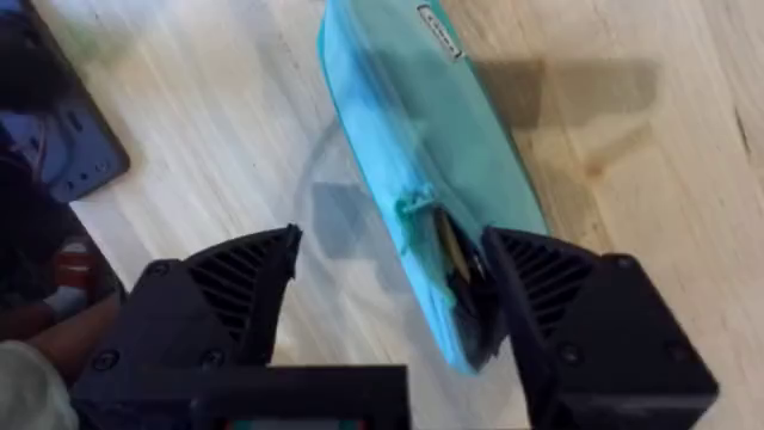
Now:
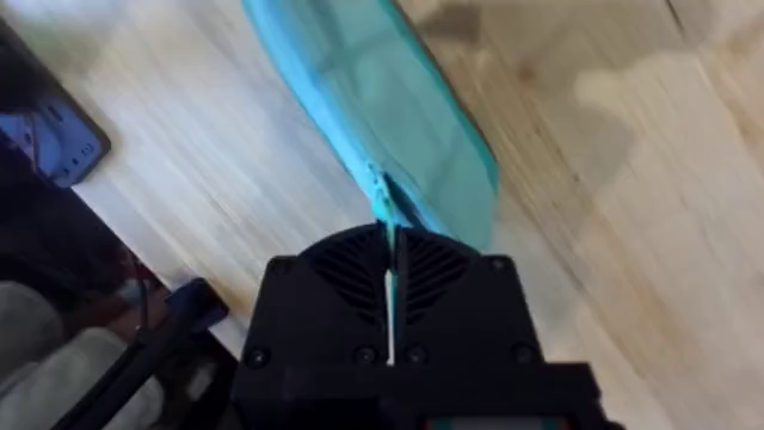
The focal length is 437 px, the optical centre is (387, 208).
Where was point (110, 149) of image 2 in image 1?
[128, 169]
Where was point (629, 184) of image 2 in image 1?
[675, 293]
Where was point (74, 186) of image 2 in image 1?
[73, 203]
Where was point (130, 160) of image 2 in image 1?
[147, 184]
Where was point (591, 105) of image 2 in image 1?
[651, 212]
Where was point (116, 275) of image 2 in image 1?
[51, 282]
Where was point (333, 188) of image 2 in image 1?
[370, 249]
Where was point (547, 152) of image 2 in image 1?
[600, 249]
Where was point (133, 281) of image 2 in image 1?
[69, 291]
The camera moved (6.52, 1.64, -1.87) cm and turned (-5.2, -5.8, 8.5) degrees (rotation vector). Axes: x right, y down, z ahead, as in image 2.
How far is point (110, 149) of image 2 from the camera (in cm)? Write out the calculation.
In image 1: (128, 169)
Lens distortion: small
Corrected for the turn = (128, 169) rotated by (5.2, 5.8, -8.5) degrees = (177, 166)
Disparity in x = 177 − 110 = 67 px
Pixels from centre = 177 − 387 = -210 px
Depth = (focal length × move right − pixels from centre × move ahead) / disparity = (437 × 6.52 − (-210) × (-1.87)) / 67 = (2849.24 − 392.7) / 67 = 2456.54 / 67 = 36.7 cm
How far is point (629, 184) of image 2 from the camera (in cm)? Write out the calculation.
In image 1: (675, 293)
Lens distortion: small
Corrected for the turn = (675, 293) rotated by (5.2, 5.8, -8.5) degrees = (747, 208)
Disparity in x = 747 − 629 = 118 px
Pixels from centre = 747 − 387 = 360 px
Depth = (focal length × move right − pixels from centre × move ahead) / disparity = (437 × 6.52 − 360 × (-1.87)) / 118 = (2849.24 − (-673.2)) / 118 = 3522.44 / 118 = 29.9 cm
